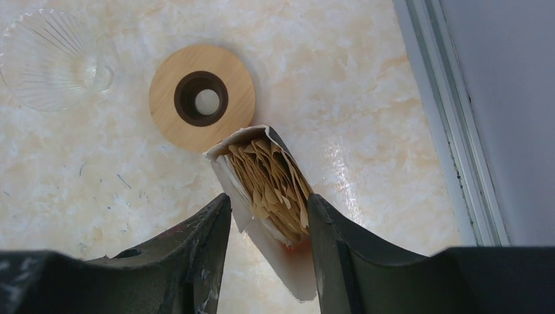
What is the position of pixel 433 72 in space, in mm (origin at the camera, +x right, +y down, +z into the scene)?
(190, -106, 343)

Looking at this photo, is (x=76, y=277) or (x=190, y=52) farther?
(x=190, y=52)

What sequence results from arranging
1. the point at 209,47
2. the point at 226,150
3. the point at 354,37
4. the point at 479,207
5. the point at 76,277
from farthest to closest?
the point at 479,207
the point at 354,37
the point at 209,47
the point at 226,150
the point at 76,277

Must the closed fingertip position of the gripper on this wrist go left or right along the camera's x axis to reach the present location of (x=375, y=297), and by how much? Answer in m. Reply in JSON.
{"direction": "right", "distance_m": 0.023}

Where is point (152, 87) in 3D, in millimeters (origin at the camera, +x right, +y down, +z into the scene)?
(-140, -79, 315)

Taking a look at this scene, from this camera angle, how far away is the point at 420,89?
1.092ft

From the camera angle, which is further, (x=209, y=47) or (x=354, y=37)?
(x=354, y=37)

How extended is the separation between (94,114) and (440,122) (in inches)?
16.81

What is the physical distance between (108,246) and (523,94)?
0.501 m

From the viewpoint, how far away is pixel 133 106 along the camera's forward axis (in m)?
0.343

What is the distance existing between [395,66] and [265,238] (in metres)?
0.249

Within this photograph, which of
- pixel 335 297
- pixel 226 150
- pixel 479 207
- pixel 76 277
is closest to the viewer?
pixel 76 277

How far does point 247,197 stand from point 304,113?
5.89 inches

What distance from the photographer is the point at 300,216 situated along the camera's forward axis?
24.1 centimetres

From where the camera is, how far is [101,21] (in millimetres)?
339

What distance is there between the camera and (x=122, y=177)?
348 millimetres

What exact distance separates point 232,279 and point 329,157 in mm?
191

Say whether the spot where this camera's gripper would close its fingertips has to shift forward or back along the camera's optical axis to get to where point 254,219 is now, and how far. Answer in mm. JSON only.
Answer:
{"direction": "forward", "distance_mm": 81}

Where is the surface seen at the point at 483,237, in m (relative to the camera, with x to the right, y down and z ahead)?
(0.264, 0.100, 0.359)

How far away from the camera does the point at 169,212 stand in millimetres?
348

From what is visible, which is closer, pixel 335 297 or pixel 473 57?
pixel 335 297

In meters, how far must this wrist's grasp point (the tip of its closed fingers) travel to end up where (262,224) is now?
0.099

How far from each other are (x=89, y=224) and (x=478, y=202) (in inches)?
19.46

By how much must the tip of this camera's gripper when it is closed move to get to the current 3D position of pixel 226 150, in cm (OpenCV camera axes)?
(-3.7, -2.7, 7.7)

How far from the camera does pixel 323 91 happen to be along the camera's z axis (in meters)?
0.334

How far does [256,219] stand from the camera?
23.2 cm

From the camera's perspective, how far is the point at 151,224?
0.349 metres
